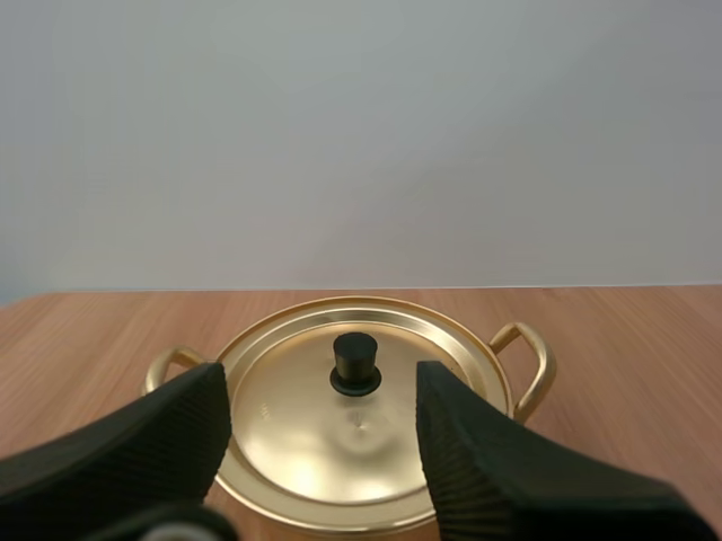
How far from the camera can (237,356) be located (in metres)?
0.261

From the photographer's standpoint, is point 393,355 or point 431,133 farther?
point 431,133

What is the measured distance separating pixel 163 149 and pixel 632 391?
43.0 cm

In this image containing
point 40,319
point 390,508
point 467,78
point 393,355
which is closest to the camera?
point 390,508

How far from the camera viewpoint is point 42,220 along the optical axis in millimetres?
418

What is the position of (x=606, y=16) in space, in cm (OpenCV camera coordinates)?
(18.2, -19.4, 33.2)

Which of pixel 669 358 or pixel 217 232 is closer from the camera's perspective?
pixel 669 358

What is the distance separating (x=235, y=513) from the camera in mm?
242

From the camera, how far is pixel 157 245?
1.419 ft

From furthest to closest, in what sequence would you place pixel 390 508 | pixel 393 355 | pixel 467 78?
1. pixel 467 78
2. pixel 393 355
3. pixel 390 508

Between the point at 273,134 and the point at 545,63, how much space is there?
0.756 feet

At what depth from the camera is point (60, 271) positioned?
448mm

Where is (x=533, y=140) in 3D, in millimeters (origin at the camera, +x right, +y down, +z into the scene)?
(143, -113, 382)

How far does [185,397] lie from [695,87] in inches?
17.61

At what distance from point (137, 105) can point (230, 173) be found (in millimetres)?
91

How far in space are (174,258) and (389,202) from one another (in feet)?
0.733

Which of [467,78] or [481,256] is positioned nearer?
[467,78]

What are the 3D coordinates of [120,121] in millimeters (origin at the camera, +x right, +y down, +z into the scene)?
(-212, -126, 370)

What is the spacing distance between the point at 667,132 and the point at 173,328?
474 millimetres

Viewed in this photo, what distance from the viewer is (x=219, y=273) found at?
1.470ft

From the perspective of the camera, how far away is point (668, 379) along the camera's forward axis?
1.106 feet

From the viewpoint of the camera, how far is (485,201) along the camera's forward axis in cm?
41.2

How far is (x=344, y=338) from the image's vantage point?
0.231 m
